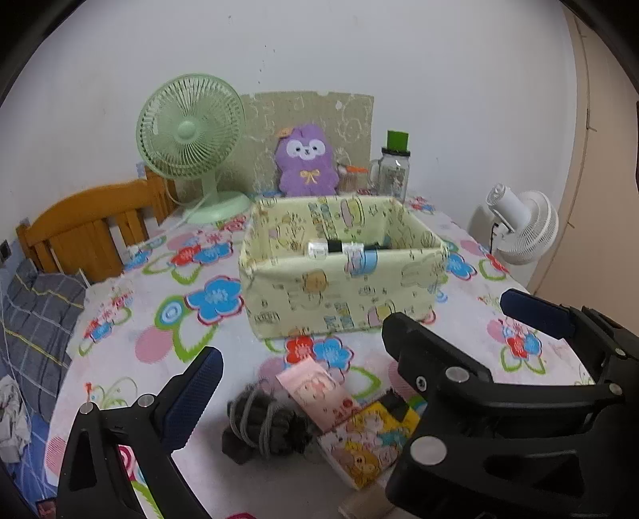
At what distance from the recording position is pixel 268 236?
0.325m

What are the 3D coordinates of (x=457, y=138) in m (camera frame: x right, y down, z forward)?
(0.427, -0.448, 0.601)

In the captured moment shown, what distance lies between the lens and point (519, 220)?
0.588m

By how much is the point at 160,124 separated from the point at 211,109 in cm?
10.0

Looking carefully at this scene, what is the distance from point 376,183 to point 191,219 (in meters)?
0.451

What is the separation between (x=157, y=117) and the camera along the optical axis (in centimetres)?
29.5

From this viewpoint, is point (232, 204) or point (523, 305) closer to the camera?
point (523, 305)

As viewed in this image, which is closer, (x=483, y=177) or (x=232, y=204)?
(x=232, y=204)

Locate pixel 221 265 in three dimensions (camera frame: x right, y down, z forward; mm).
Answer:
(-156, -22, 359)

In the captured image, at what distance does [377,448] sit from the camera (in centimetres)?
13.9

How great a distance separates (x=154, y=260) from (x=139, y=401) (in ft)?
1.315

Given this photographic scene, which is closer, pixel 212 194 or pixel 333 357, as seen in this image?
pixel 333 357

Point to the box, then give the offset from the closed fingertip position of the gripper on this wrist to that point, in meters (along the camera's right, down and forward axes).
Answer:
(340, 295), offset (0.016, -0.020, 0.085)

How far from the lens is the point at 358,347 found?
0.801 ft

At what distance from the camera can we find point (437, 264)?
21.6 centimetres

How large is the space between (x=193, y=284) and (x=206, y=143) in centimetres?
25.8

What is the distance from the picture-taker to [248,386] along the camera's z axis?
20.5cm

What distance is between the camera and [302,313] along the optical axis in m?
0.224
